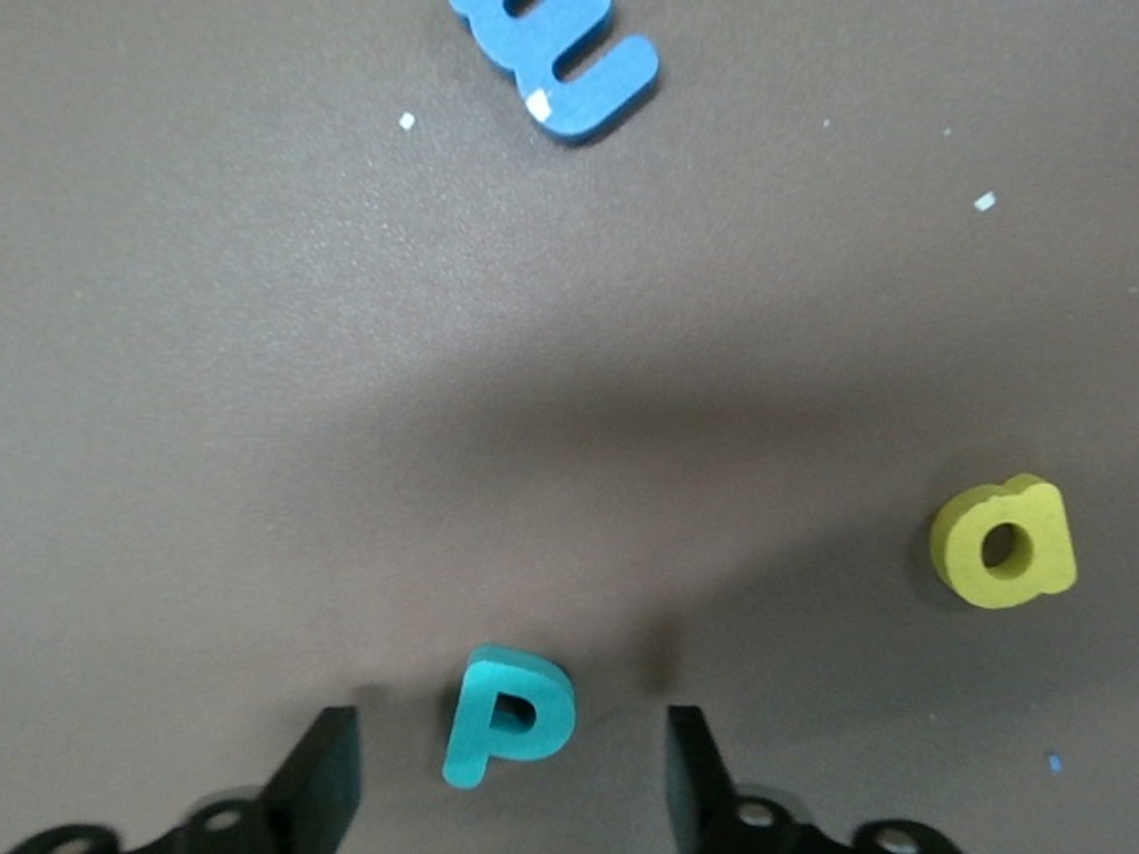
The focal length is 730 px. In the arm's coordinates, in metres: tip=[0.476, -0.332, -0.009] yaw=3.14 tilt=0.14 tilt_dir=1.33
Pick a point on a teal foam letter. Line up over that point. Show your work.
Teal foam letter: at (510, 713)
Going straight down, the gripper lands at: (511, 738)
Offset right in the picture ≈ 0.000 m
Offset up in the picture ≈ 0.009 m
Picture right, in the arm's axes = (cos(yaw), sin(yaw)) = (cos(3.14), sin(3.14)) = (-1.000, 0.002)
Picture up, in the arm's axes = (-sin(yaw), cos(yaw)) = (-0.002, -1.000)
Move = offset right * picture right + offset up * picture up = 0.000 * (-1.000, 0.002) + 0.009 * (-0.002, -1.000) = (0.000, -0.009) m
Goal = tip + move = (0.476, -0.332) + (0.000, -0.009) = (0.476, -0.341) m
Distance to move = sqrt(0.000^2 + (-0.009)^2) = 0.009 m
Lined up to begin with (within 0.02 m)? 0.009 < 0.02, so yes
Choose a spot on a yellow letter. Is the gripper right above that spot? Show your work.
Yellow letter: at (1005, 543)
Going straight down, the gripper lands at: (511, 738)
Offset right in the picture ≈ 0.104 m
Offset up in the picture ≈ 0.045 m
Picture right, in the arm's axes = (cos(yaw), sin(yaw)) = (cos(3.14), sin(3.14)) = (-1.000, 0.002)
Picture up, in the arm's axes = (-sin(yaw), cos(yaw)) = (-0.002, -1.000)
Move = offset right * picture right + offset up * picture up = 0.104 * (-1.000, 0.002) + 0.045 * (-0.002, -1.000) = (-0.104, -0.045) m
Goal = tip + move = (0.476, -0.332) + (-0.104, -0.045) = (0.372, -0.377) m
Distance to move = sqrt((-0.104)^2 + (-0.045)^2) = 0.113 m
Lined up (within 0.02 m)? 0.113 >= 0.02, so no
